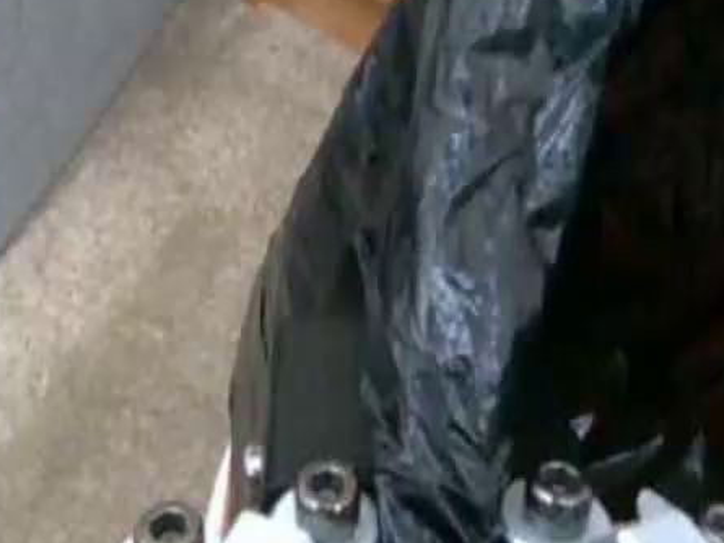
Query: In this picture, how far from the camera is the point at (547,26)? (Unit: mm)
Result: 104 millimeters
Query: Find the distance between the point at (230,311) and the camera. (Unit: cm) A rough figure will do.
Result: 55 centimeters
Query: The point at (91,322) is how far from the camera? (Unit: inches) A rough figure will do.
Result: 21 inches
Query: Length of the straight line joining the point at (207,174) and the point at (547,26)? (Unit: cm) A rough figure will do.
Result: 52 centimeters
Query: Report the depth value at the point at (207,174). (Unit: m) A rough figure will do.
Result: 0.61 meters
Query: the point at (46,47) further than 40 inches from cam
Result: no
